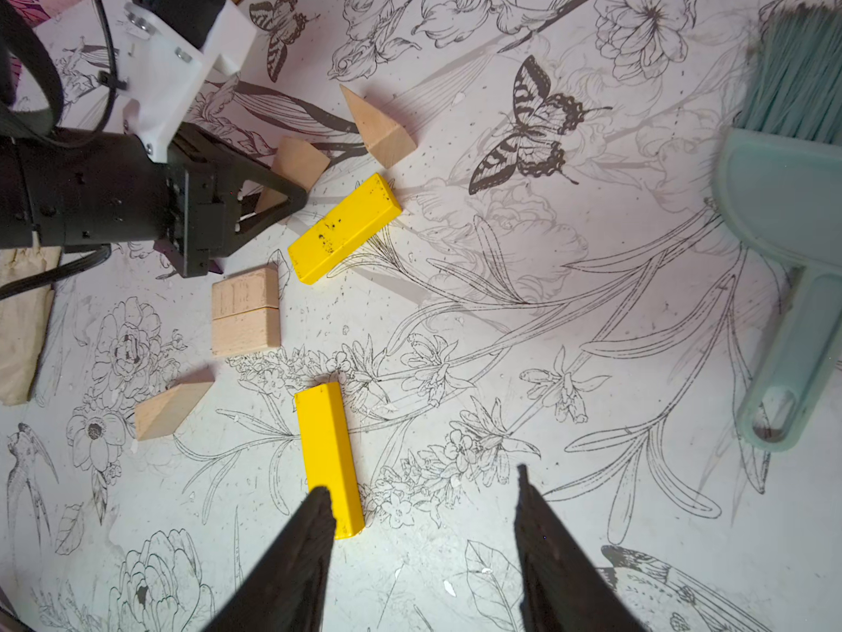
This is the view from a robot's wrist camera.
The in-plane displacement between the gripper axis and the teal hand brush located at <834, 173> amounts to one hundred eighty-nine millimetres to the right and sixty millimetres up.
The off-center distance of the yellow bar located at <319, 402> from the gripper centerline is seventy-two millimetres to the left.
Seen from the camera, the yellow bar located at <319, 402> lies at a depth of two hundred fifty-two millimetres.
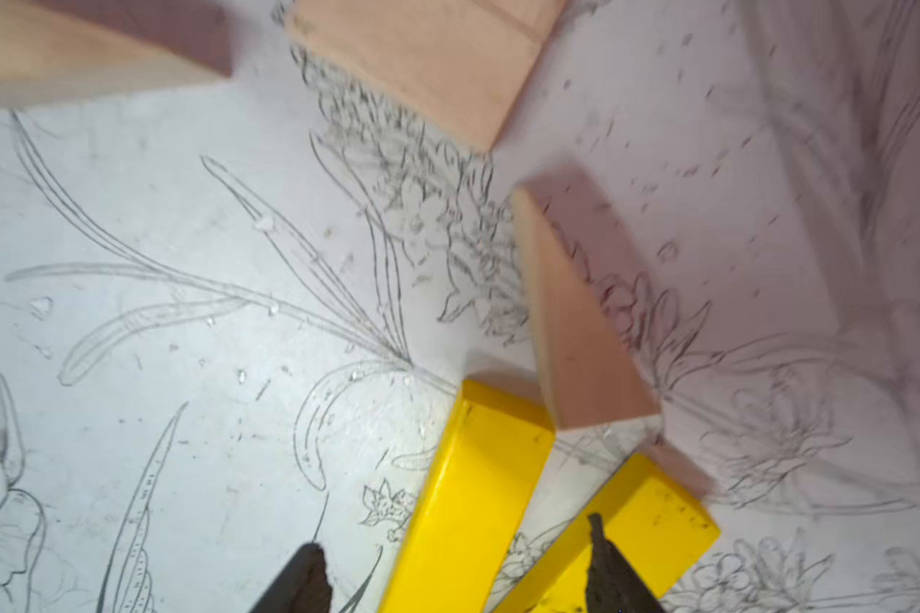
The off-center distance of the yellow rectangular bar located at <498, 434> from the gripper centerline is eleven millimetres to the right.
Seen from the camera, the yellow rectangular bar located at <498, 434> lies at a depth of one hundred forty-three millimetres.
